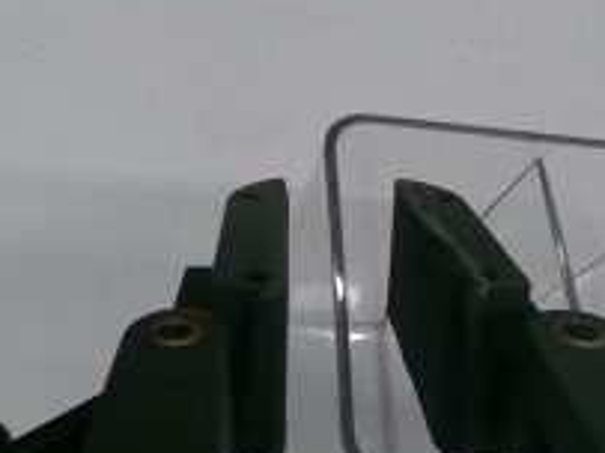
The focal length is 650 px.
What's the range from the camera to the spot at (284, 22)?
Answer:
25.7 cm
What's the range from the camera to the spot at (472, 90)?
Answer:
26.0 cm
What's the range from the camera to the spot at (171, 105)?
Answer:
22.8 cm
What's the range from the camera to the spot at (75, 275)?
Answer:
19.4 cm
What's the range from the camera to the spot at (165, 219)?
Answer:
20.8 cm
What's the range from the camera to the spot at (195, 114)?
Answer:
22.9 cm
How much distance separates the camera from the spot at (481, 31)?
Answer:
27.6 cm
